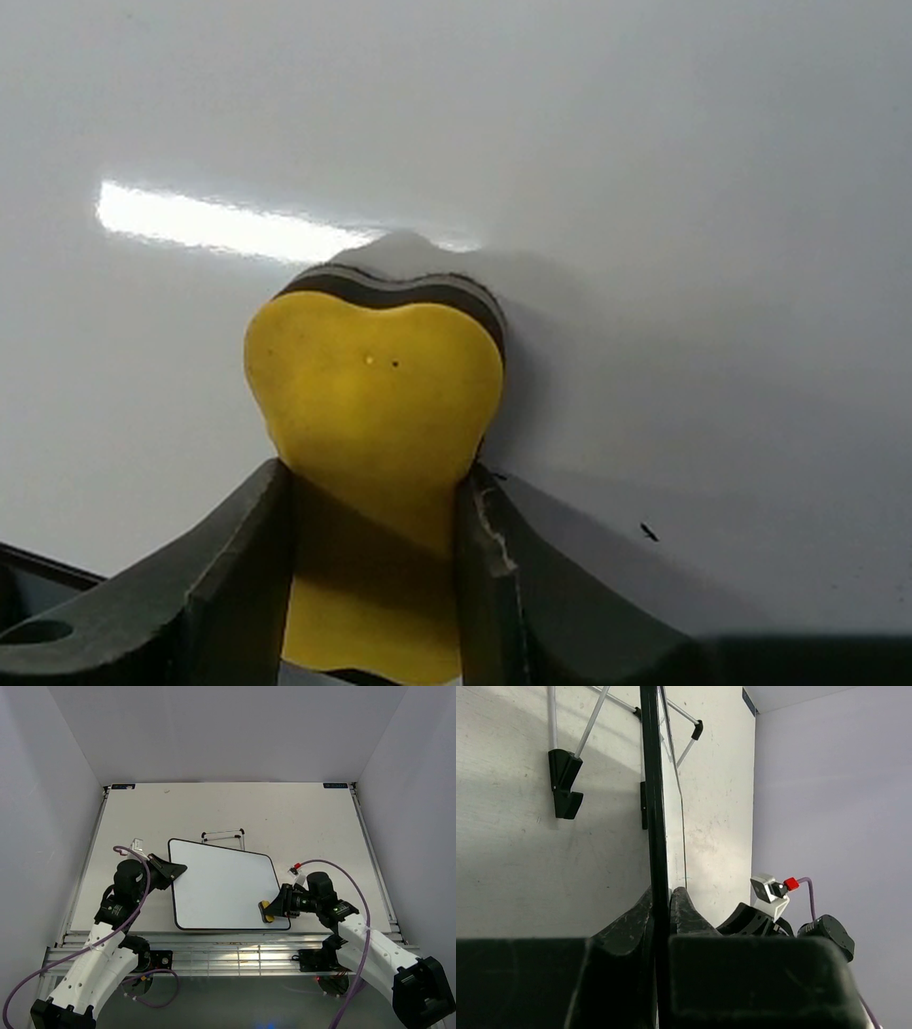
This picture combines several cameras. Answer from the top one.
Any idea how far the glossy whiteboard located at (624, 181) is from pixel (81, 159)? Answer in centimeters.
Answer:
10.2
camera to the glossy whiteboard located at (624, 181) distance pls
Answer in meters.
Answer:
0.139
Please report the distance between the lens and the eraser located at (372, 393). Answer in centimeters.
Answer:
12.2
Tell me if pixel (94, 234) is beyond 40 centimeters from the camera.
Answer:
No.
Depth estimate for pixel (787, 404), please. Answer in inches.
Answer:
5.6
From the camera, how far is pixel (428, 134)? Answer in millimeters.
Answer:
143
